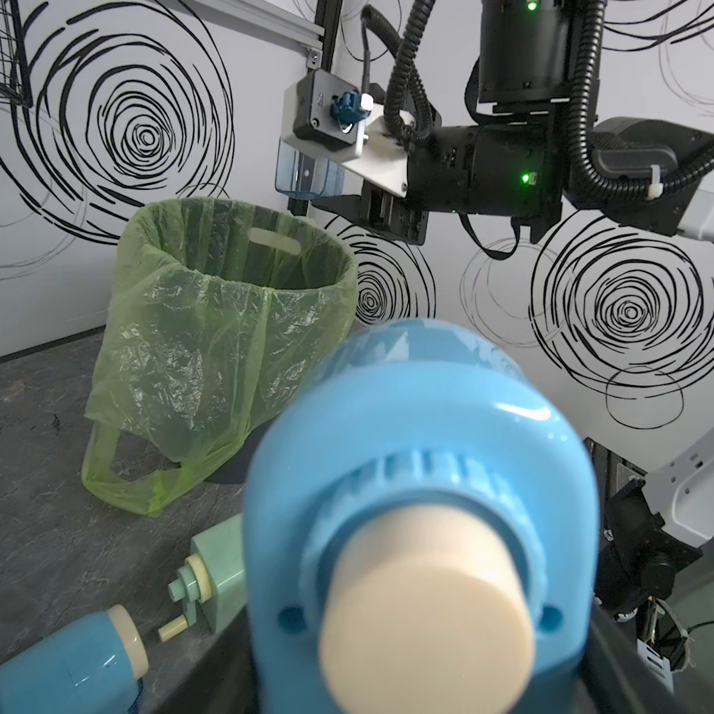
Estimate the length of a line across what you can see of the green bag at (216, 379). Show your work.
Physical size ≈ 28.6 cm
Edges: (196, 484), (250, 204)
Apparent size = √((250 - 196)² + (484 - 204)²) = 285 px
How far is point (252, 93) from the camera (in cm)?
65.5
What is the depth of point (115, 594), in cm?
34.2
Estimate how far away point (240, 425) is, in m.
0.347
